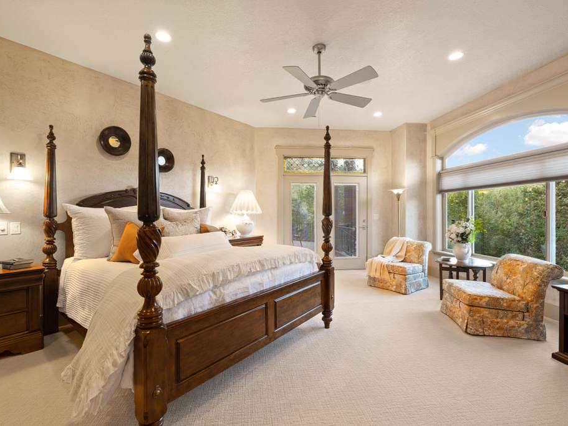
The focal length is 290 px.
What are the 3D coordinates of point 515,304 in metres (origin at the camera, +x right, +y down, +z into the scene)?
(2.17, 0.86, 2.71)

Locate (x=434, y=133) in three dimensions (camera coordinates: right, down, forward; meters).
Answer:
(2.74, -1.44, 5.26)

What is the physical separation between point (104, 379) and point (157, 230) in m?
0.76

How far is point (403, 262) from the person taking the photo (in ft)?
15.1

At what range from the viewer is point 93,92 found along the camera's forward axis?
11.1 ft

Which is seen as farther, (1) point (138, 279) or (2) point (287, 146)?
(2) point (287, 146)

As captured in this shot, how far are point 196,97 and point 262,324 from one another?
341 cm

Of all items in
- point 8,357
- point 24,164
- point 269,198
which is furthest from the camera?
point 269,198

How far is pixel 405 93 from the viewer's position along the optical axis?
410 centimetres

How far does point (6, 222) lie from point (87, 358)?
220 cm

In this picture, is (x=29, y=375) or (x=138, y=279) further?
(x=29, y=375)

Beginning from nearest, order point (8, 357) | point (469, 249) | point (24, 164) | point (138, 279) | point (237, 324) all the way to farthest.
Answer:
point (138, 279) → point (237, 324) → point (8, 357) → point (24, 164) → point (469, 249)

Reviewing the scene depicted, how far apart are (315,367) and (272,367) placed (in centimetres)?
34

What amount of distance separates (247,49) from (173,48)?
2.47ft

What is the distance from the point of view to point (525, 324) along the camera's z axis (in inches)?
107

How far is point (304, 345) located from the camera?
267 cm

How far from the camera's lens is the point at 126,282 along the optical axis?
5.55 ft

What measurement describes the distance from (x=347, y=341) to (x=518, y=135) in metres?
3.57

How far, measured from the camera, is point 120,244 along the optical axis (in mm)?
2678

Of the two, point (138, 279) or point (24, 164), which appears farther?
point (24, 164)

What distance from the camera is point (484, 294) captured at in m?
2.86

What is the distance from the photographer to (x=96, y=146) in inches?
135

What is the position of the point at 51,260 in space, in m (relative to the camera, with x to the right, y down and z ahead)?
(-2.31, 0.47, 2.87)
